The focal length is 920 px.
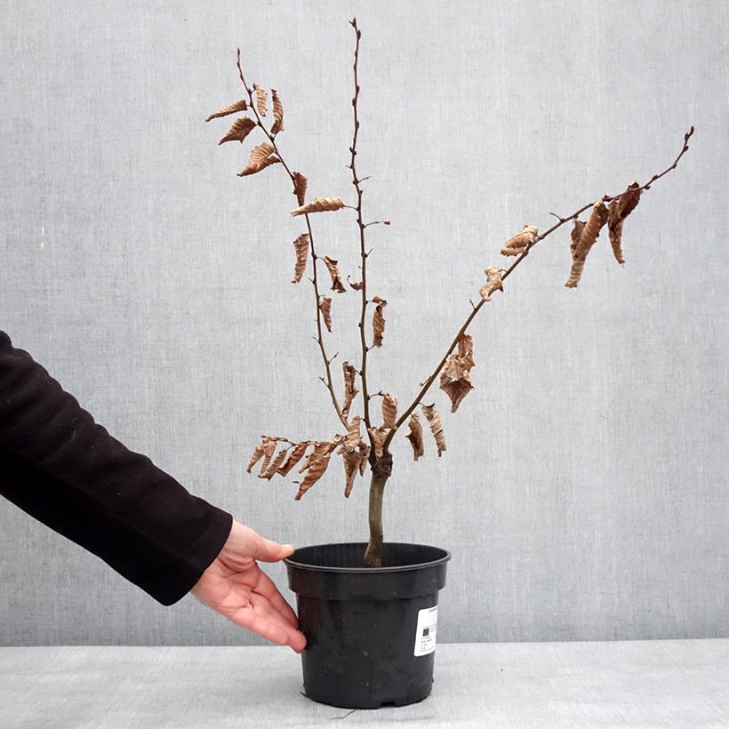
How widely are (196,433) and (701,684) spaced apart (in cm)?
79

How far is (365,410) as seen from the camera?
3.65 feet

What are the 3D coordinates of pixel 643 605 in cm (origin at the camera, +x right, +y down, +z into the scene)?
(43, 37, 141)

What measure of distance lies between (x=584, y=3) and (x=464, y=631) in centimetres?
99

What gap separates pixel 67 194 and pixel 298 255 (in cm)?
48

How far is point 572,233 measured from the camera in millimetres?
1021

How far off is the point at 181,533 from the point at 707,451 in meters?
0.85

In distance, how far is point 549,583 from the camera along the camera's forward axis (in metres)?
1.41

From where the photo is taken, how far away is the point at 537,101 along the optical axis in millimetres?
1422

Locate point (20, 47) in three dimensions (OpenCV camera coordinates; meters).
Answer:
(-0.53, -0.49, 1.41)

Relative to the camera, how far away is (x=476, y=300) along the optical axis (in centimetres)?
143

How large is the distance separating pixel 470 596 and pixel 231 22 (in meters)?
0.96

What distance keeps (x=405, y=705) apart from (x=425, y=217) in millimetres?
713

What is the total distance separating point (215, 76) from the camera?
1416 mm

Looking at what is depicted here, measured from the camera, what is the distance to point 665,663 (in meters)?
1.27

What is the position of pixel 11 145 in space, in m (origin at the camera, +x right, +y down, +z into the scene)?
(-0.54, -0.34, 1.41)

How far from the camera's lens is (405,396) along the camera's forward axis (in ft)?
4.62

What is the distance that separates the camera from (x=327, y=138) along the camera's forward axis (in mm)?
1420
